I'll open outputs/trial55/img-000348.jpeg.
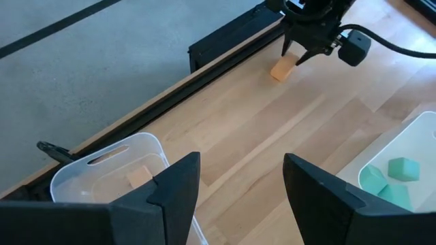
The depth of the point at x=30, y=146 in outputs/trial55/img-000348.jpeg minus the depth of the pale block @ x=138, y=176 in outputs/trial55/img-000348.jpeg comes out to eighty-seven centimetres.
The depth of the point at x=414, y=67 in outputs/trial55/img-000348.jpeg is forty-nine centimetres.
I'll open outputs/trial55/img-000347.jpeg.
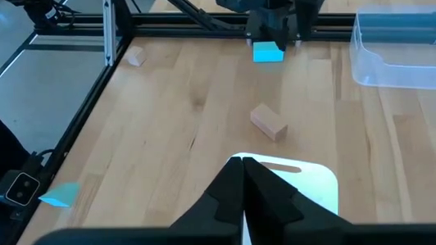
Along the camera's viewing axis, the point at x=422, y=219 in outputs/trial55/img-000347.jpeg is thirty-five centimetres out.
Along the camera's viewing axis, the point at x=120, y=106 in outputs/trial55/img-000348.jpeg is one hundred thirty-two centimetres out.
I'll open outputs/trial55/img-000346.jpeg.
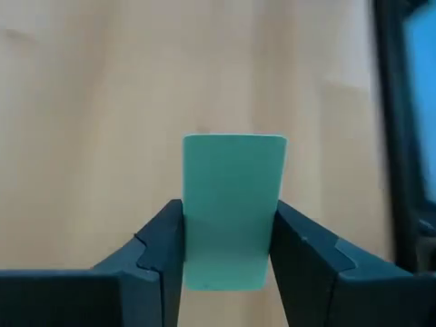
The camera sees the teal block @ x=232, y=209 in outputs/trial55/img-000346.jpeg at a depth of nine centimetres.
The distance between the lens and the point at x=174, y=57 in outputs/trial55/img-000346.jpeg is twenty-one centimetres.
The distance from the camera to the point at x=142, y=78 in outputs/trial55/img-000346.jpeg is twenty centimetres.
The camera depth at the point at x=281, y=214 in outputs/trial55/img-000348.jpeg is thirty-six centimetres.
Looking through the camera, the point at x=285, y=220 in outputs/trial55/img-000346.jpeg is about nine centimetres away.
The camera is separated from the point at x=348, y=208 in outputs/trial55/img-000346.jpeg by twenty-two centimetres.
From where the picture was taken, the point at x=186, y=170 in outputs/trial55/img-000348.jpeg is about eight centimetres away.
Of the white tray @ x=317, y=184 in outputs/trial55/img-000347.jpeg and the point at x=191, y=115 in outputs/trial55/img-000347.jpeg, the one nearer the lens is the white tray @ x=317, y=184 in outputs/trial55/img-000347.jpeg.
